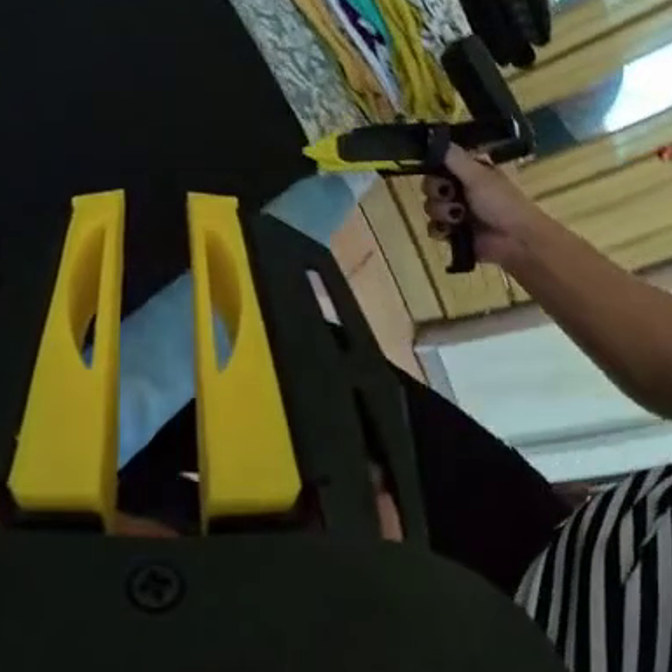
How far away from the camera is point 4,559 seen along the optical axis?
4.7cm

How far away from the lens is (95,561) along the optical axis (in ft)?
0.169

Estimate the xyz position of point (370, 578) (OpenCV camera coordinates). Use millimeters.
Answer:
(6, 30, 61)

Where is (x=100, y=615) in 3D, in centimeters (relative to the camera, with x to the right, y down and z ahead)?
(-2.3, 3.3, 4.8)

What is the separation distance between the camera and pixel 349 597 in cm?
5.8

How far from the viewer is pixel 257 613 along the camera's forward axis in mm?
54

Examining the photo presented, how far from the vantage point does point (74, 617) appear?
47 millimetres

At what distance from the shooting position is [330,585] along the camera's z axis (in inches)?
2.31

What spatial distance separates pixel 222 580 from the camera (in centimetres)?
5.5

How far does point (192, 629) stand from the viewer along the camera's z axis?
51mm

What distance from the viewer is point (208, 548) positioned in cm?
5.7

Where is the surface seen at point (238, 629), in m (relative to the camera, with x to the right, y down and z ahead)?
(-0.008, 0.034, 0.052)
